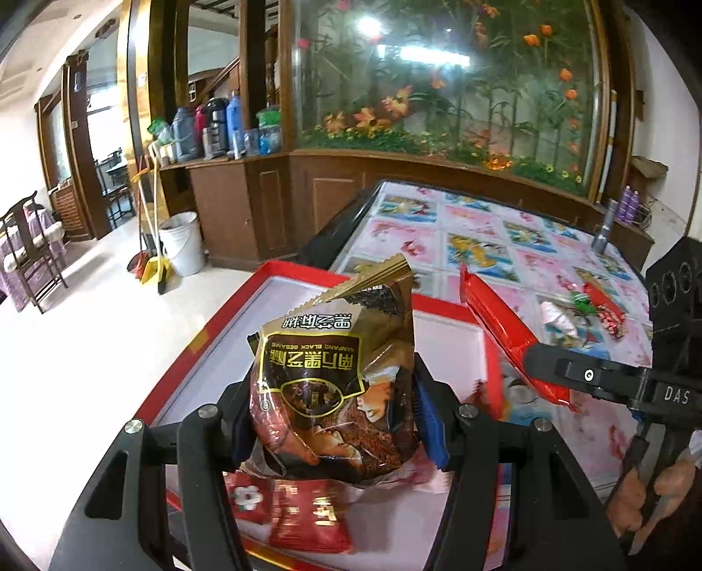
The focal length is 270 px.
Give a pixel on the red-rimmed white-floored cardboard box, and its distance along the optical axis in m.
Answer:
(281, 302), 0.294 m

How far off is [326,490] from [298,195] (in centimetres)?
151.1

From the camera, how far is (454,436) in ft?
0.22

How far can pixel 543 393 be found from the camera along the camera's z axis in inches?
4.16

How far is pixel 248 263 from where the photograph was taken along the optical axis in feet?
5.44

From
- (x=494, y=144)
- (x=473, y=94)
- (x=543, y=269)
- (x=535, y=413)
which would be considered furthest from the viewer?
(x=494, y=144)

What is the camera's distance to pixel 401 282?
0.374 feet

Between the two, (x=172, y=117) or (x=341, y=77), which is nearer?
(x=341, y=77)

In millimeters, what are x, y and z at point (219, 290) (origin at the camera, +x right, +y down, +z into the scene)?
(-729, 13, 1563)

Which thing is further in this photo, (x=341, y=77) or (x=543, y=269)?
(x=341, y=77)

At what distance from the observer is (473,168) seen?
3.792 ft

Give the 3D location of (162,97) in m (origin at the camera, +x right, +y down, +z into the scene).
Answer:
(-1.233, -1.341, 1.248)

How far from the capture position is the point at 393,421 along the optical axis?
80mm

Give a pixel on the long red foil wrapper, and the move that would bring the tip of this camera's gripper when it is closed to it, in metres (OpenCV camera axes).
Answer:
(496, 333), offset (0.089, -0.009, 0.001)

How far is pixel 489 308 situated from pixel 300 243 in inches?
62.73

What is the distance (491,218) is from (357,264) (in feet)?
1.30

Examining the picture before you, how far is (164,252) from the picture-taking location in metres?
1.65

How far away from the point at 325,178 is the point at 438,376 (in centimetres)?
133.8

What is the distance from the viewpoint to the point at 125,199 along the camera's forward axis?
2.90m
